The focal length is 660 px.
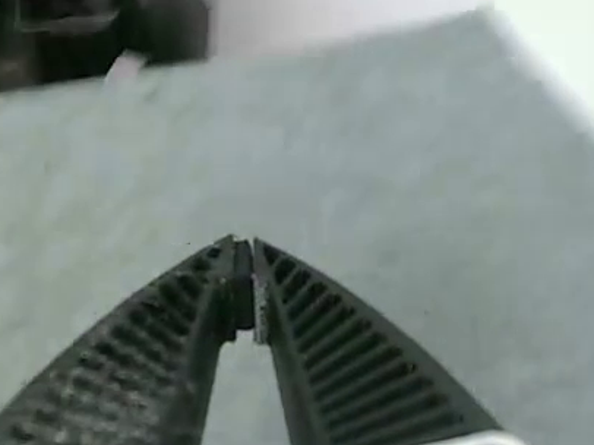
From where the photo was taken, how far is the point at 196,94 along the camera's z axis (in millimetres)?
447

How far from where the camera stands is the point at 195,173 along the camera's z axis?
40.2 cm

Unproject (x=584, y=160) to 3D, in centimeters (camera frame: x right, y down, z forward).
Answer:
(18.5, -4.0, 42.7)

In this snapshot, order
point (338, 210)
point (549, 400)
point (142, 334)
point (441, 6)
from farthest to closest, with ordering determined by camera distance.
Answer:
1. point (441, 6)
2. point (338, 210)
3. point (549, 400)
4. point (142, 334)

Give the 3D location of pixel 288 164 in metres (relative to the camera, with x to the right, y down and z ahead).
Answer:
(-0.005, -0.036, 0.412)

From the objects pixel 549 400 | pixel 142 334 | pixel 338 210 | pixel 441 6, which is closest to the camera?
pixel 142 334

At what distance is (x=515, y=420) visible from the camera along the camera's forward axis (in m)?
0.322

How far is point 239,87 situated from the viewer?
0.453m

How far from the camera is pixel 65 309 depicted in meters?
0.342

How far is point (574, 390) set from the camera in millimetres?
332

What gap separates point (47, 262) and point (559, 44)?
13.53 inches

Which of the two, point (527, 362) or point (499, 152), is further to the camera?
point (499, 152)

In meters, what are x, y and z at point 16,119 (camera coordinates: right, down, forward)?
(-0.179, -0.066, 0.423)

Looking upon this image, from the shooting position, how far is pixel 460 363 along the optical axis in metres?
0.337

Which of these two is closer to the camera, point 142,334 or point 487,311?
point 142,334

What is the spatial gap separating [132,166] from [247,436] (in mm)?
179

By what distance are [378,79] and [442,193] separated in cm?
11.0

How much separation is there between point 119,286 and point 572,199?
0.270 m

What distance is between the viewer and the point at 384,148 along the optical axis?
0.425 meters

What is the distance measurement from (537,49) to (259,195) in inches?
8.66

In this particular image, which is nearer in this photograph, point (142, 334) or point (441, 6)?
point (142, 334)

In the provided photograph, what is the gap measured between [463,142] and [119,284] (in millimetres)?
233

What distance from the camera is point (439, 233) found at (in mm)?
385
